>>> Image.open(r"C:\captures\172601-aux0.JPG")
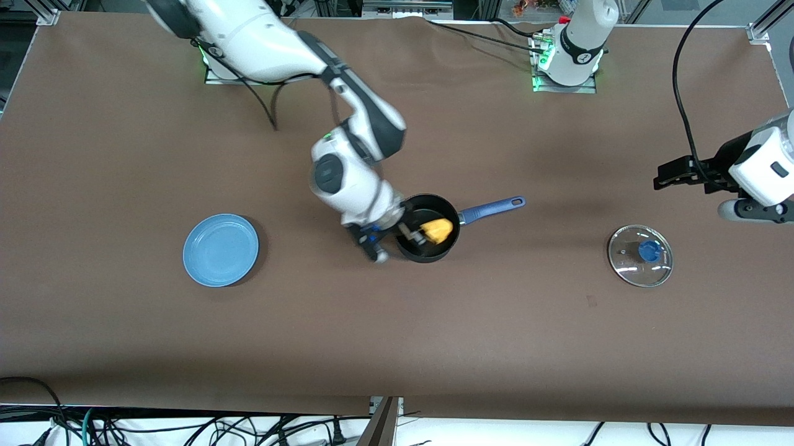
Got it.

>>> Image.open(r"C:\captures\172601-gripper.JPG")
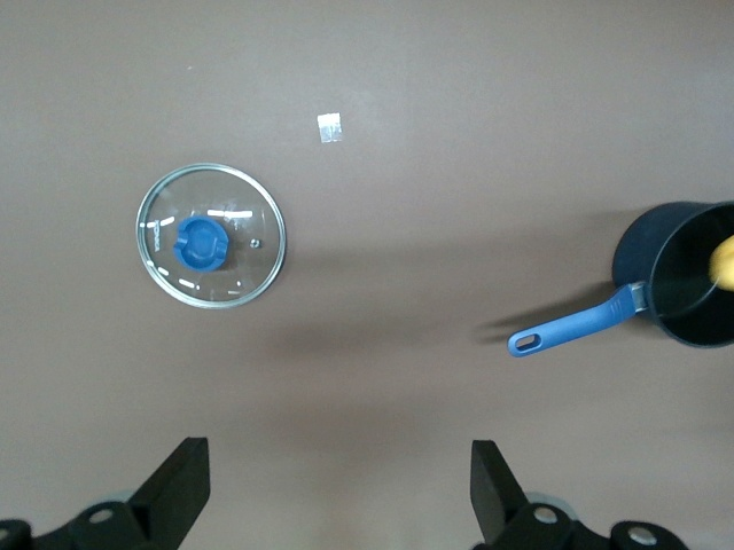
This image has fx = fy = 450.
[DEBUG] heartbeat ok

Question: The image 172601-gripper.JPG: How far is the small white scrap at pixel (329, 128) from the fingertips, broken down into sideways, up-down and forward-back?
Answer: The displacement from the fingertips to the small white scrap at pixel (329, 128) in the end-effector frame is 37 mm to the left, 203 mm up and 357 mm forward.

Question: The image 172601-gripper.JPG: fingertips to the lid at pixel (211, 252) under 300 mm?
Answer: No

